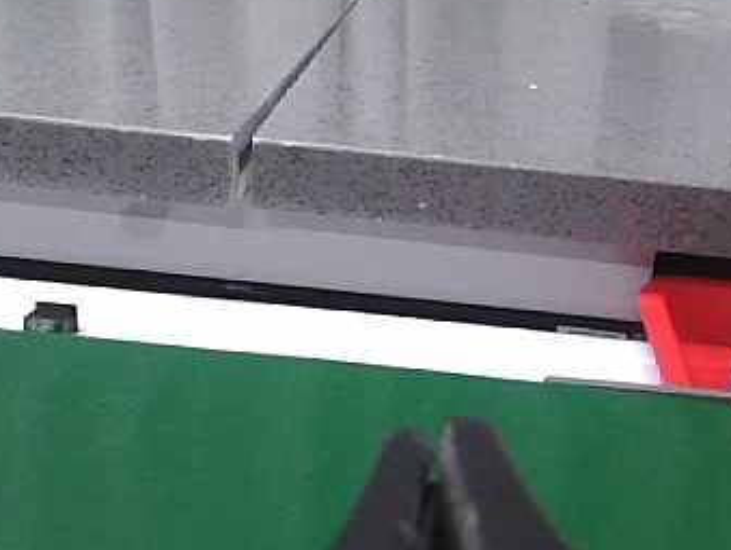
**How distant is the point at (581, 322) from the point at (714, 376)?
A) 3.0 inches
B) 6.6 inches**
A

**Estimate depth: the point at (714, 376).
A) 38.7 inches
B) 21.0 inches**
B

**Depth reading at the point at (350, 346)?
A) 21.5 inches
B) 13.2 inches
C) 57.0 inches
D) 35.0 inches**
A

**The point at (238, 497) or the point at (121, 279), farther from camera?
A) the point at (121, 279)
B) the point at (238, 497)**
A

**how far is it the point at (121, 279) to the point at (238, 497)
A) 11.8 inches
B) 5.8 inches**
A

**What's the length of the vector from the point at (350, 346) to the point at (253, 212)?
A) 5.6 inches
B) 9.0 inches
C) 3.5 inches**
C

